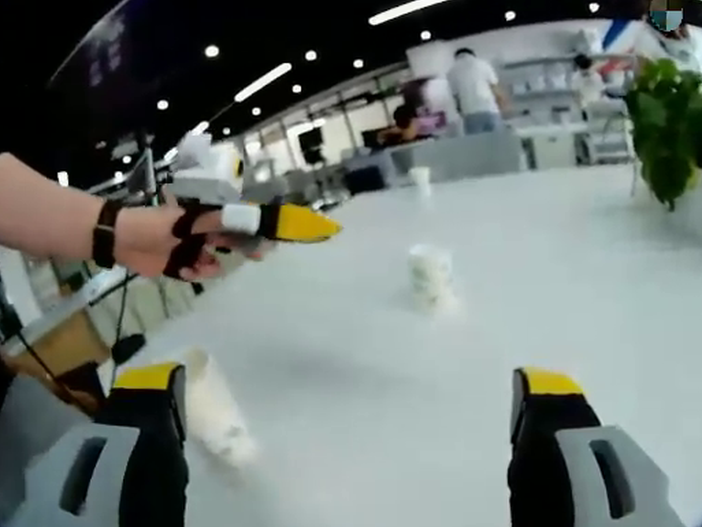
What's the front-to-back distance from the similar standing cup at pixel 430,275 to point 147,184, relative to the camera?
23.0 centimeters

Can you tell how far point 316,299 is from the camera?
49.7 centimeters

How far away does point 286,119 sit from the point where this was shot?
503.6 centimeters

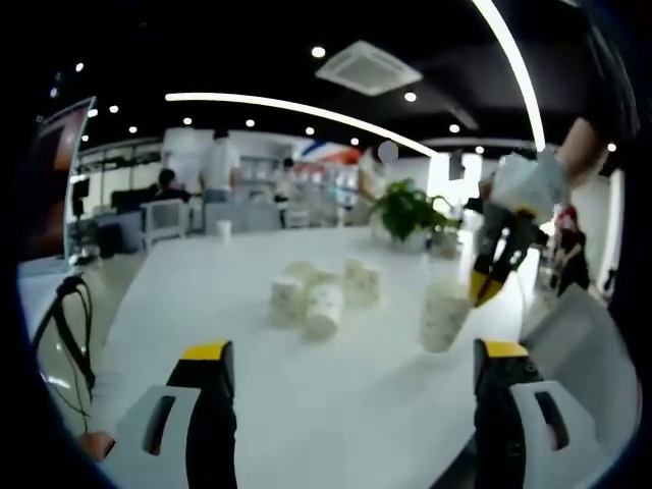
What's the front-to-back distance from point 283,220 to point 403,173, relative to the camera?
265.2 centimeters

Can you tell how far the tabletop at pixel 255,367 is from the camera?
25.0 centimeters

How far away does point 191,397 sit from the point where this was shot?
16.3 centimeters

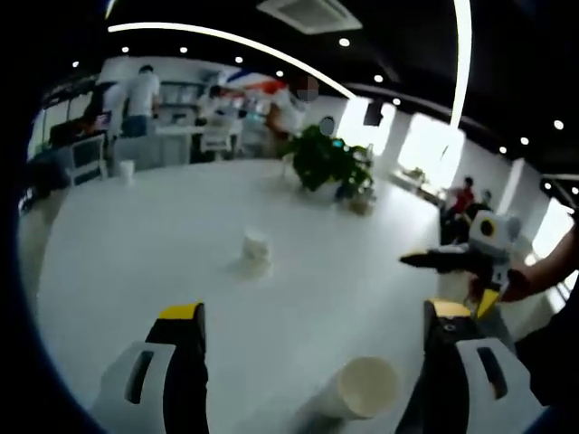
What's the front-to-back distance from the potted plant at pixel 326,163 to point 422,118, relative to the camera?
319.6 centimeters

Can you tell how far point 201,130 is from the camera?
215.6 centimeters

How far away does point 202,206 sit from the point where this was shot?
53.6 centimeters

